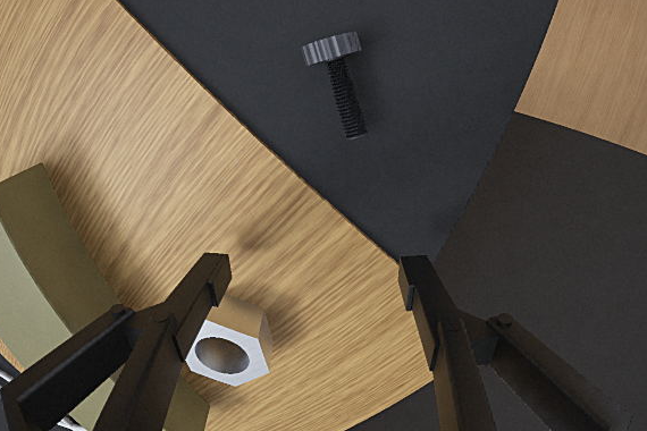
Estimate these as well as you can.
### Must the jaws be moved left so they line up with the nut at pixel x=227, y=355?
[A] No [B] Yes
B

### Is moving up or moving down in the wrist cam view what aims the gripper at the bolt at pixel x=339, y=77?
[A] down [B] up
B

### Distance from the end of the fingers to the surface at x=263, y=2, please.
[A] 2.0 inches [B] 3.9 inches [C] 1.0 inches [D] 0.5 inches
B

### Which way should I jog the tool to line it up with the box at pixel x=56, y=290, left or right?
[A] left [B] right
A

